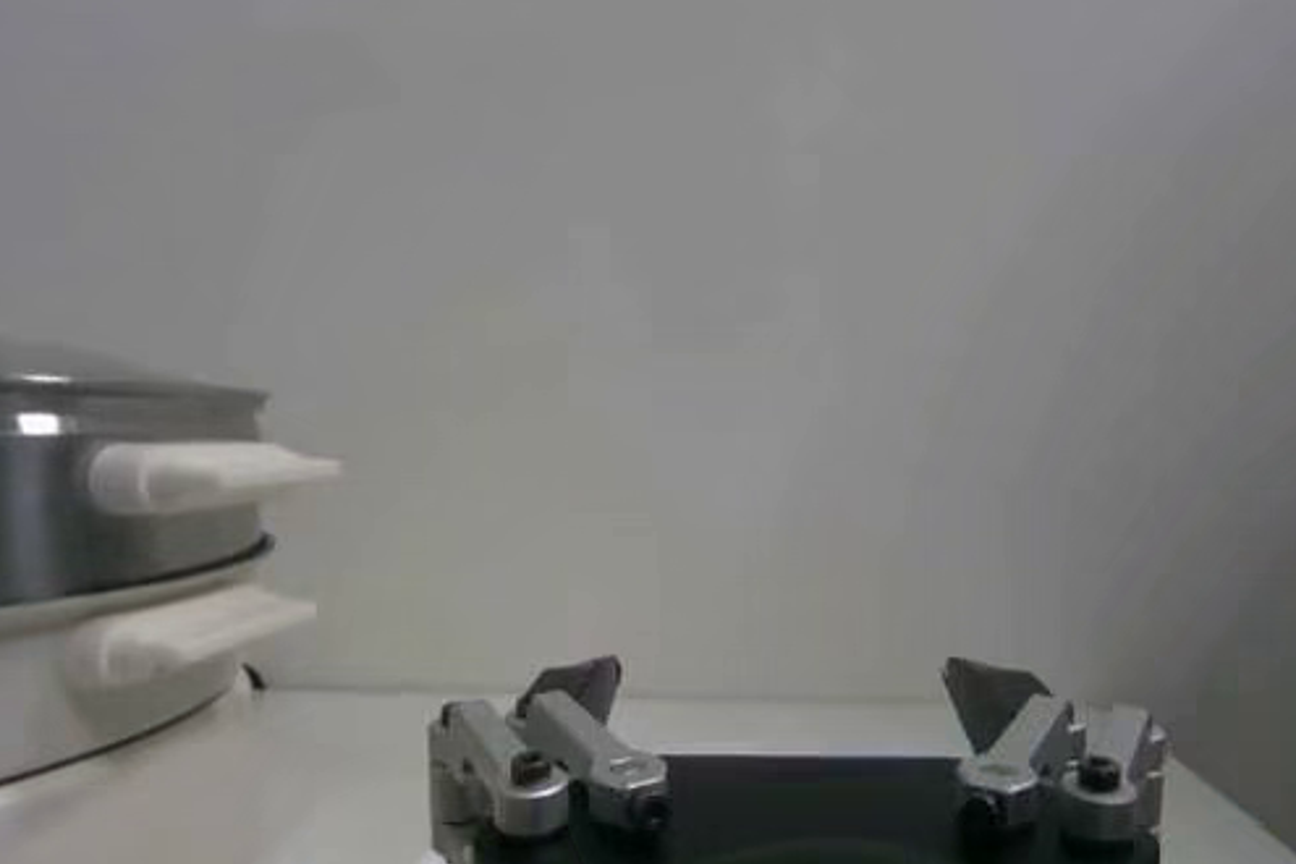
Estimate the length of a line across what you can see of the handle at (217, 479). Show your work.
Physical size: about 8.3 cm
Edges: (87, 479), (323, 479)
Size in the image = 323 - 87 = 236 px
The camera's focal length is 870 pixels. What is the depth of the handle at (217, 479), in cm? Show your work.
Distance from the camera = focal length * physical size / size in the image = 870 * 8.3 / 236 = 30.6 cm
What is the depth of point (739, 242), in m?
0.646
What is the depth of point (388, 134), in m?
0.635
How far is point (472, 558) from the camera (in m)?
0.662
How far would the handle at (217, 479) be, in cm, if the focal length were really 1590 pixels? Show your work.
Distance from the camera = focal length * physical size / size in the image = 1590 * 8.3 / 236 = 55.9 cm
